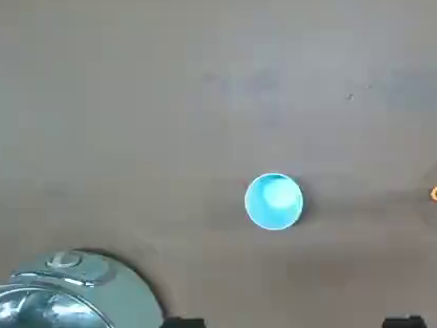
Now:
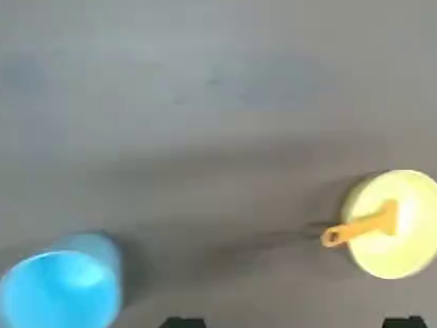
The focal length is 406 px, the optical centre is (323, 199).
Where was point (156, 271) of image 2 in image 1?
[320, 206]
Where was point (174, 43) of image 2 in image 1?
[348, 62]
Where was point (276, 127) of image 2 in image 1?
[408, 118]
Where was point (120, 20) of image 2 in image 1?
[320, 48]
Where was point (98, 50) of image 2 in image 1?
[306, 66]
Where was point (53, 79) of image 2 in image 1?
[281, 82]
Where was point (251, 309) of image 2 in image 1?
[377, 244]
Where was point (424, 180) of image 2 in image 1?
out of view
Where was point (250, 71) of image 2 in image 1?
[394, 80]
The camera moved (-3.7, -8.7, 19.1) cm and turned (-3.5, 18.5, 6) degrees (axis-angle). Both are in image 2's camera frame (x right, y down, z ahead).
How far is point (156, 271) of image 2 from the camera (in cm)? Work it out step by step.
Same point in image 1: (320, 206)
Lens distortion: small
Without the rotation = (320, 206) rotated by (3.5, -18.5, -6) degrees = (183, 188)
Parallax in y = 188 - 271 = -83 px
Pixels from centre = 188 - 199 = -11 px
Depth = (focal length · move down - pixels from centre · move ahead) / parallax = (406 · (-8.7) - (-11) · 19.1) / (-83) = (-3532.2 - (-210.1)) / (-83) = -3322.1 / (-83) = 40.0 cm
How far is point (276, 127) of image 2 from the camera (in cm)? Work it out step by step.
Same point in image 1: (408, 118)
Lens distortion: small
Without the rotation = (408, 118) rotated by (3.5, -18.5, -6) degrees = (266, 91)
Parallax in y = 91 - 127 = -36 px
Pixels from centre = 91 - 199 = -108 px
Depth = (focal length · move down - pixels from centre · move ahead) / parallax = (406 · (-8.7) - (-108) · 19.1) / (-36) = (-3532.2 - (-2062.8)) / (-36) = -1469.4 / (-36) = 40.8 cm
